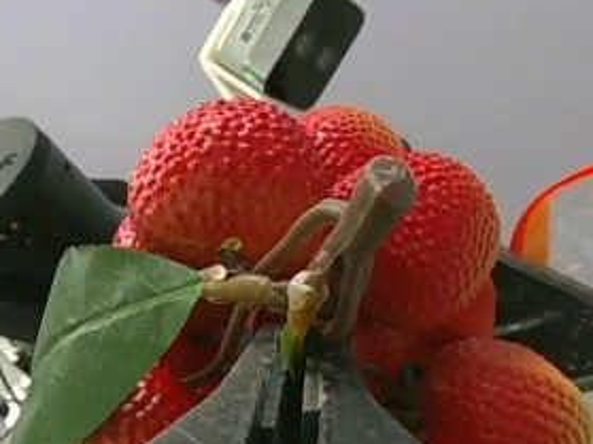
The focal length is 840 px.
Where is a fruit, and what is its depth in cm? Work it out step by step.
Location: (489, 398)
Edges: (417, 395), (585, 399)
Span in pixels = √((585 − 417)² + (399 − 395)²) = 168 px
True span ≈ 3.2 cm
Depth = focal length × true span ÷ span in pixels = 840 × 3.2 ÷ 168 = 16.0 cm
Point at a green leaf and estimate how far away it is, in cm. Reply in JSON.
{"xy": [117, 309], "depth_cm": 13.9}
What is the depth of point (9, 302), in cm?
25.1
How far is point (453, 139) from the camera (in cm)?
69.2
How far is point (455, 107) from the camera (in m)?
0.681
